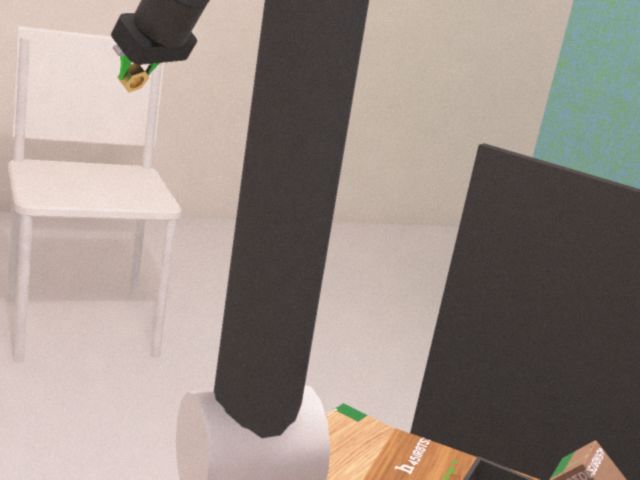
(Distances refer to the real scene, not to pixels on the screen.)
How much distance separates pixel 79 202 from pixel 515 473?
5.607 feet

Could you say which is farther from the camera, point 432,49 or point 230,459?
point 432,49

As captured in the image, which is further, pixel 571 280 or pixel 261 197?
pixel 571 280

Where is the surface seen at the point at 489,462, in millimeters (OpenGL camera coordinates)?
(167, -219, -844)

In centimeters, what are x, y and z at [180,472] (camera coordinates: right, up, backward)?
(-10.9, -18.1, -66.6)

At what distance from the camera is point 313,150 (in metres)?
0.56

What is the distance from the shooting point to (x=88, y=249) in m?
3.18

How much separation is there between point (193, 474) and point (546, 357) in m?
0.68

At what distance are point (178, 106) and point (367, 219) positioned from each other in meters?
1.06

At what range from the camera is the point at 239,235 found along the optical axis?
59.1cm

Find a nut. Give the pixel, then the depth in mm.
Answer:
(134,78), 1048 mm

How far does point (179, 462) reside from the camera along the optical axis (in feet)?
2.20

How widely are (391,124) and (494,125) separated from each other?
0.55 meters

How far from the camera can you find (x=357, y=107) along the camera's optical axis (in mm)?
3784

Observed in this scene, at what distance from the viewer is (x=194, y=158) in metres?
3.60

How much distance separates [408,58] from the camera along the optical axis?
12.417 ft

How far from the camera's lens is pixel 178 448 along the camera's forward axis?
673 millimetres

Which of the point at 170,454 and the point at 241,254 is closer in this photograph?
the point at 241,254
